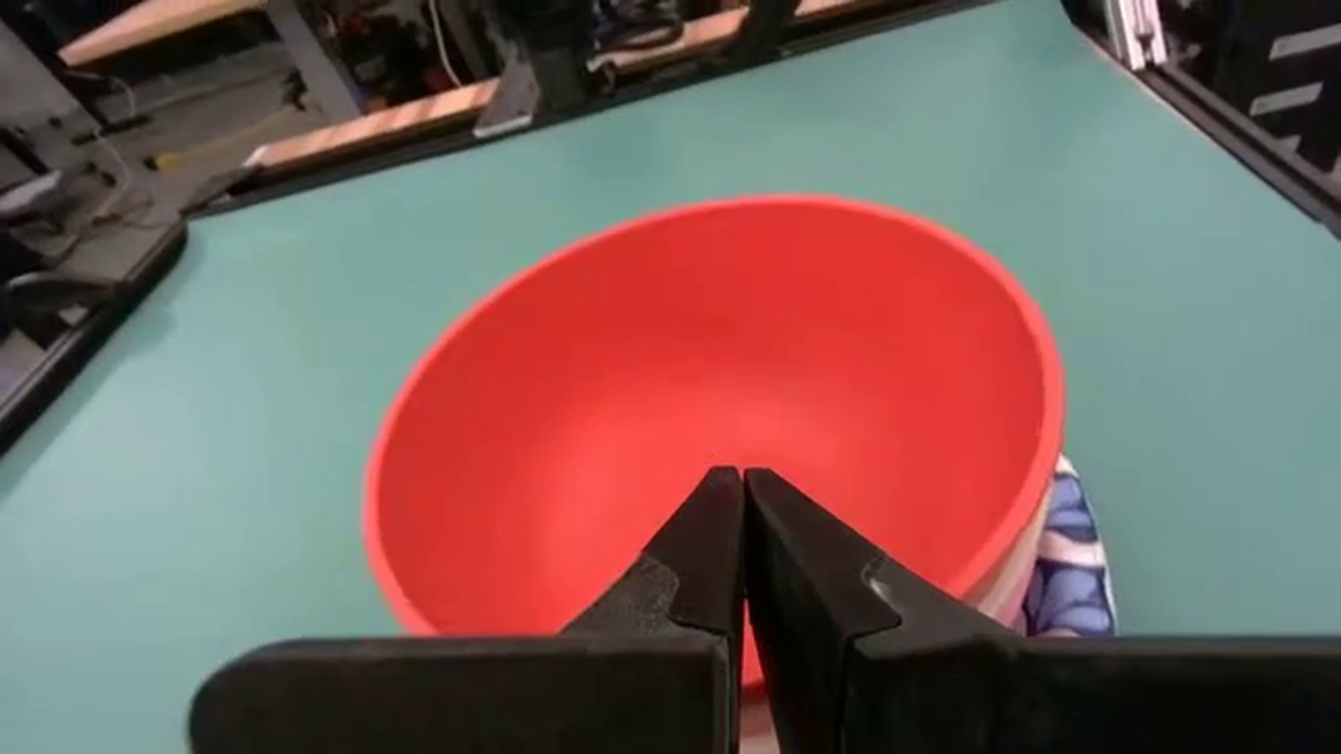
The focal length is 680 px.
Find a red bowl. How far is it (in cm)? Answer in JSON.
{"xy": [799, 336], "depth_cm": 20.9}
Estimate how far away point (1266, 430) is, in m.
0.230
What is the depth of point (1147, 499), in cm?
22.5
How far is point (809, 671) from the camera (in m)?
0.069
